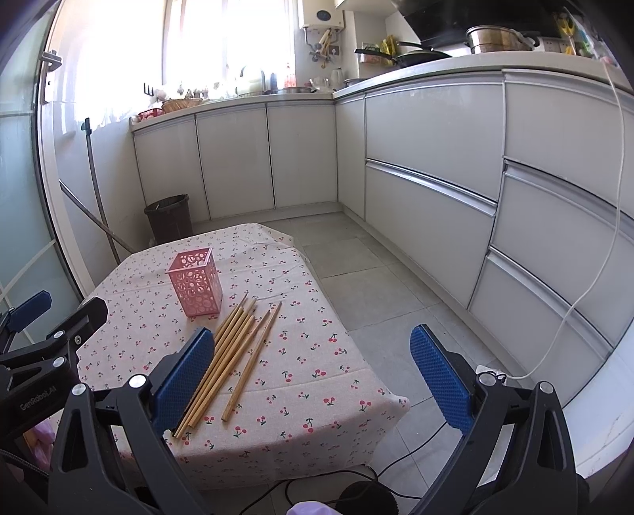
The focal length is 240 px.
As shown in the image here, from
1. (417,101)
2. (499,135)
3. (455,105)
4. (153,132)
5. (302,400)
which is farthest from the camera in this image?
(153,132)

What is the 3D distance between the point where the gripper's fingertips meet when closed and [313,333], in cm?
24.8

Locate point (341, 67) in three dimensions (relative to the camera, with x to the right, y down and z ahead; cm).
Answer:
(22.7, -154.9, 148.7)

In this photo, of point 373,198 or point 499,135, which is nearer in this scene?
point 499,135

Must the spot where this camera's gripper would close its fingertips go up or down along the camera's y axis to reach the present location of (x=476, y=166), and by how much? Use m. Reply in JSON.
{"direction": "up", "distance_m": 0.276}

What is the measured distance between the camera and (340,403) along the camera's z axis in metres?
0.259

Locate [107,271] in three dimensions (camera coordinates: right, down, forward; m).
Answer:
(-0.848, 0.040, 0.746)

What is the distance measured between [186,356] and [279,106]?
4.652 feet

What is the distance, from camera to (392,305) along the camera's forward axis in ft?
2.602

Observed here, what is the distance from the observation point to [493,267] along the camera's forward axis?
1.615 feet

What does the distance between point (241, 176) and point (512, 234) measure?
1314 millimetres

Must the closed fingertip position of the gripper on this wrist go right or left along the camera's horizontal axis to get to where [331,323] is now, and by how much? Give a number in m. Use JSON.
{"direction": "right", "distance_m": 0.028}

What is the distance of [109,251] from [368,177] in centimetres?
122.1

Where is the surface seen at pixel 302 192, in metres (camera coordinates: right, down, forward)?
(-0.064, -0.428, 1.461)

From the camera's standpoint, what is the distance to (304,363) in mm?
316

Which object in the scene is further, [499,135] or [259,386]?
[499,135]

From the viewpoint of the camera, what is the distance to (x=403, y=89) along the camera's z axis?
25.38 inches

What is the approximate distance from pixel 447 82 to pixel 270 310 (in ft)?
2.389

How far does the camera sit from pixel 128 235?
0.961 m

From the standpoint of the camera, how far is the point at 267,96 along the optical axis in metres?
1.107

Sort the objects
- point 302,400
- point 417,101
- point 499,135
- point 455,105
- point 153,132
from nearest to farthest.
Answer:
point 302,400
point 499,135
point 455,105
point 417,101
point 153,132

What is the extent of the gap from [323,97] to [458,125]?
96.0cm

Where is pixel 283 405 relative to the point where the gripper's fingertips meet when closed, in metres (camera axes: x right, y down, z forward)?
(-0.036, 0.139, 0.130)

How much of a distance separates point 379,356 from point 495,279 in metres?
0.374

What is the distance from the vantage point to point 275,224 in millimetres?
1472

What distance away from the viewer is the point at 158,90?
121.3 centimetres

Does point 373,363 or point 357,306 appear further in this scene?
point 357,306
